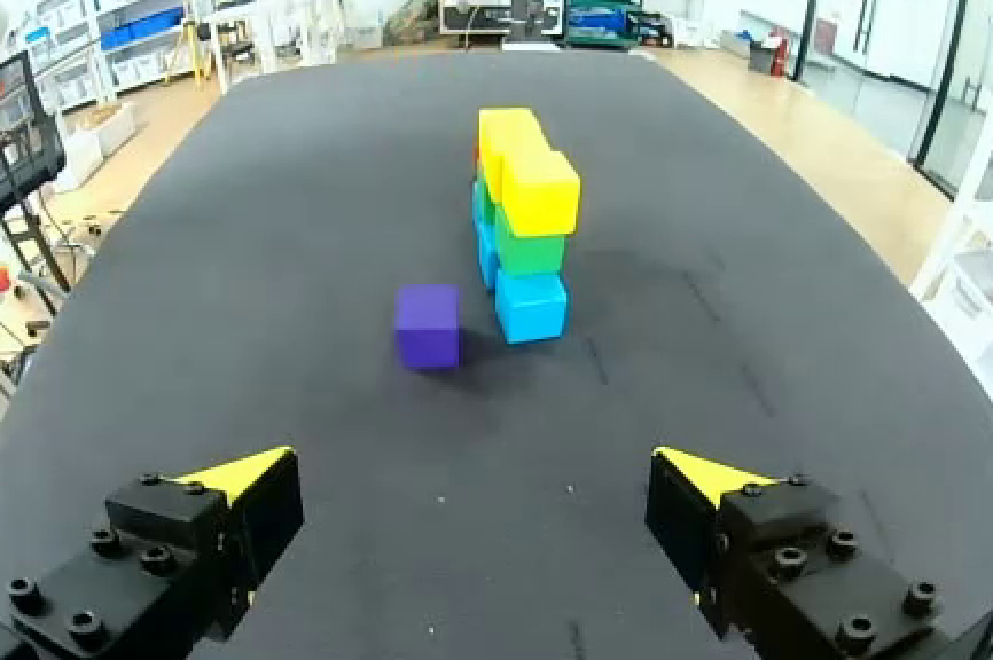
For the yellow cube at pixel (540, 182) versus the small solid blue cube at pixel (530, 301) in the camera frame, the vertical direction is up.
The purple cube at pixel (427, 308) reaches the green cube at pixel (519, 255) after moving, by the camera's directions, 45 mm to the right, 26 mm up and 6 mm forward.
